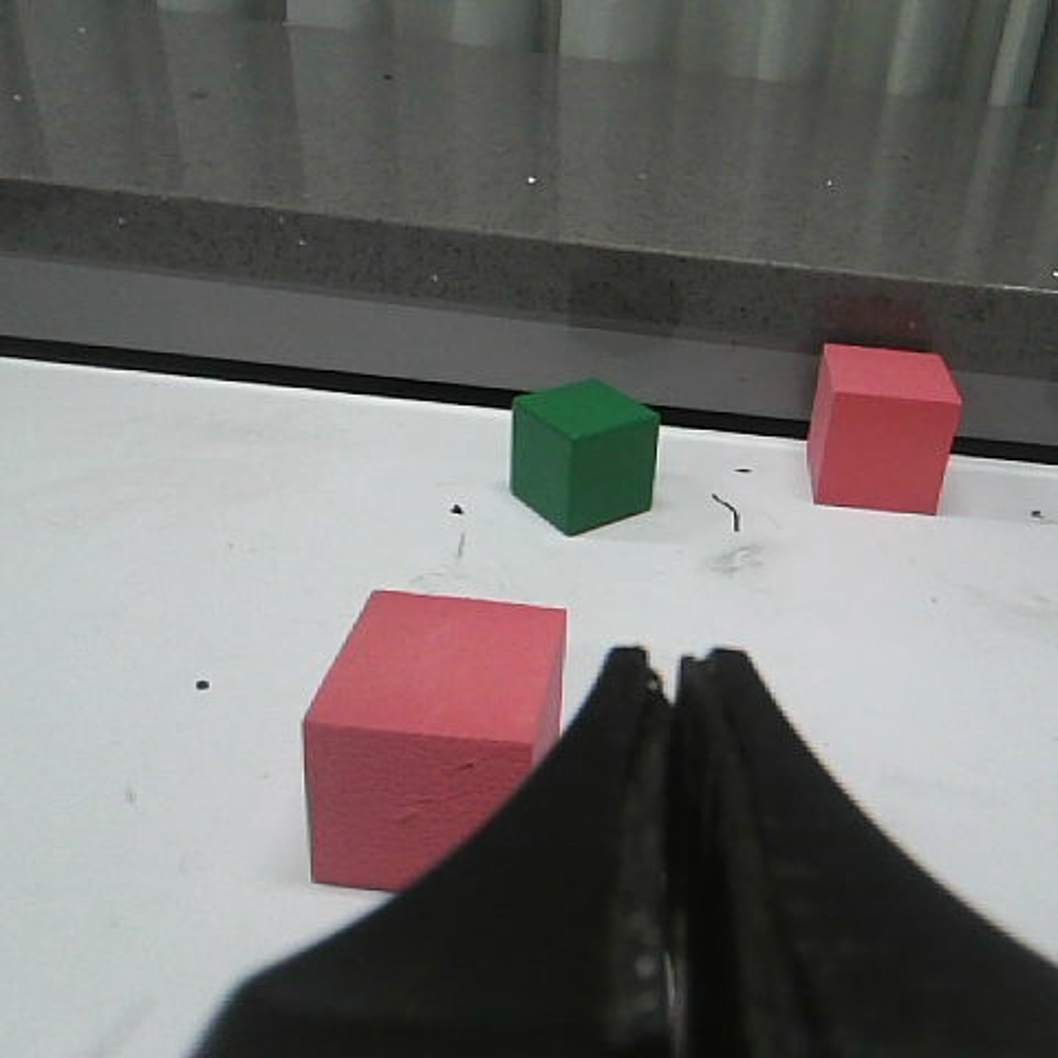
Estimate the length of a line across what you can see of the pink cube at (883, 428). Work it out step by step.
Physical size ≈ 8.0 cm
Edge pixels: (875, 507), (892, 349)
Size in the image = sqrt((892 - 875)^2 + (507 - 349)^2) = 159 px
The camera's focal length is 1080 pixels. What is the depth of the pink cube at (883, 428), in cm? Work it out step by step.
Distance from the camera = focal length * physical size / size in the image = 1080 * 8.0 / 159 = 54.3 cm
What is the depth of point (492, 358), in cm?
57.6
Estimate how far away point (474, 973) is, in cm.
6.1
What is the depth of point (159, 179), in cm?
56.2
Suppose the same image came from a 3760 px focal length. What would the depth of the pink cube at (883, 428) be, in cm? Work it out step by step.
Distance from the camera = focal length * physical size / size in the image = 3760 * 8.0 / 159 = 189.2 cm
